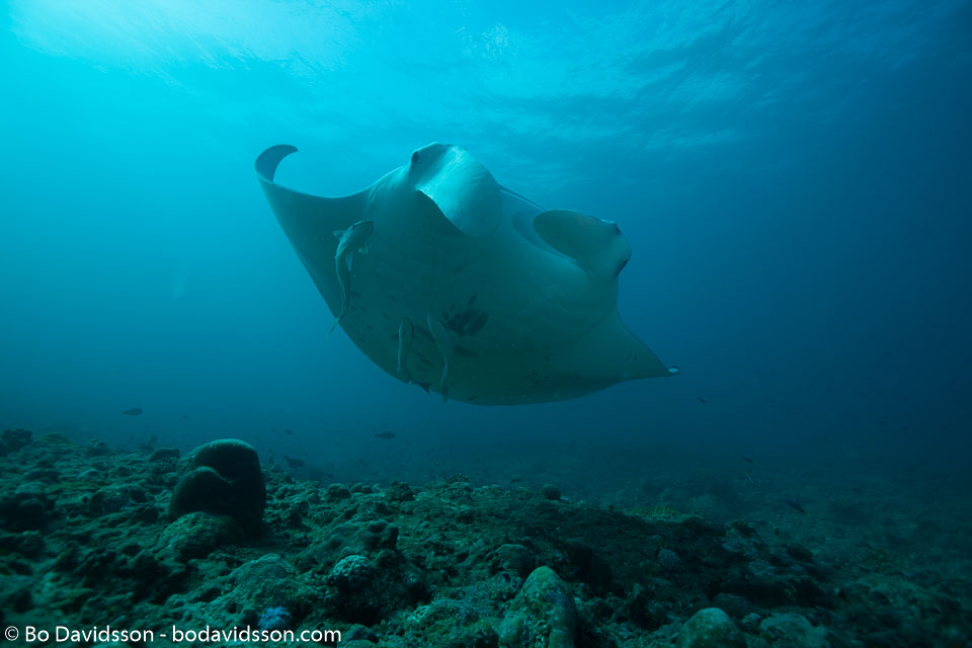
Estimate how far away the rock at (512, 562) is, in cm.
235.9
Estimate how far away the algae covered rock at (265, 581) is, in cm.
190.6
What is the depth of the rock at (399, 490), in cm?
369.9
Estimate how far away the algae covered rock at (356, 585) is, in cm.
186.9
